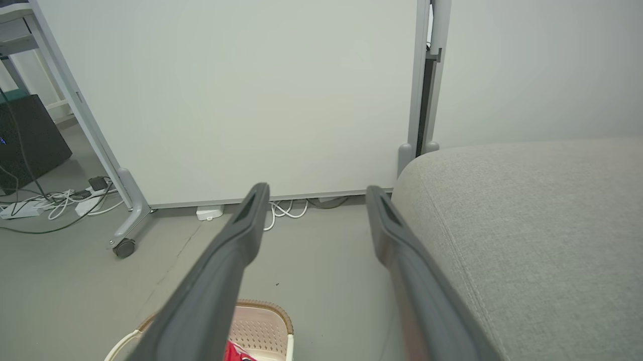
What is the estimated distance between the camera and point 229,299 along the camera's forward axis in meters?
0.07

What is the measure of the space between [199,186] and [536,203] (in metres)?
0.88

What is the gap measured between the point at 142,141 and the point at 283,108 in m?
0.47

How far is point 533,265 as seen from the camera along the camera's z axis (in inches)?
8.89

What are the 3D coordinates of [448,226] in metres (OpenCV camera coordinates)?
(0.163, 0.062, 0.309)

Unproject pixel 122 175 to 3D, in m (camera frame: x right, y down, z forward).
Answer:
(-0.667, -0.009, 0.815)

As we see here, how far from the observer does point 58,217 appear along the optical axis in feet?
3.34

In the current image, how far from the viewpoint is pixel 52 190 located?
1.30 meters

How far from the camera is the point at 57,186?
132.1 centimetres

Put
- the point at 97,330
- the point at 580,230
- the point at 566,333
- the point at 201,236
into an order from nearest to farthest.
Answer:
the point at 566,333 → the point at 580,230 → the point at 97,330 → the point at 201,236

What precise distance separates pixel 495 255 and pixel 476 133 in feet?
1.90

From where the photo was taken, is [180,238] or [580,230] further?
[180,238]

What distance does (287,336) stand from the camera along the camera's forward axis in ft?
1.34

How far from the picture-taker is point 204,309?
0.06 metres

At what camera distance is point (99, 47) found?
0.62 m

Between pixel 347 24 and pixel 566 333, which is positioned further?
pixel 347 24

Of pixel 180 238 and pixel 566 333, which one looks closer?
pixel 566 333

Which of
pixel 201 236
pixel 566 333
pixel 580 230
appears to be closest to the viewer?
pixel 566 333

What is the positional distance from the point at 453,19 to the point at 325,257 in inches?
26.96

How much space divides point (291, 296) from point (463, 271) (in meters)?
0.46

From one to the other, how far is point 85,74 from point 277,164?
23.28 inches

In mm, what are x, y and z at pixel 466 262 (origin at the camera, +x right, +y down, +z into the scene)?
(159, 92, 262)

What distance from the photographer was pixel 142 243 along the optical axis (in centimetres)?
83.1
